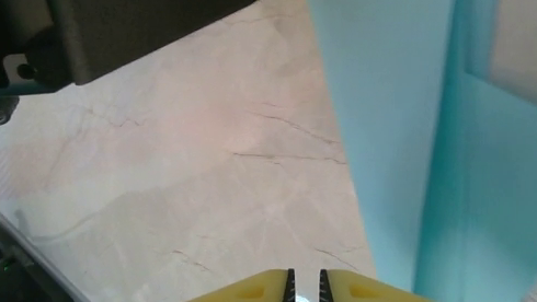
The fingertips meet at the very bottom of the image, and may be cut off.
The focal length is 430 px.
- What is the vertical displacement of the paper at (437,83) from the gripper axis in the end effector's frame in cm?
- 3.4cm up
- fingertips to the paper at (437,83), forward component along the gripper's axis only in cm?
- About 3.6cm
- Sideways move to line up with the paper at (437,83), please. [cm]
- 3.3cm right
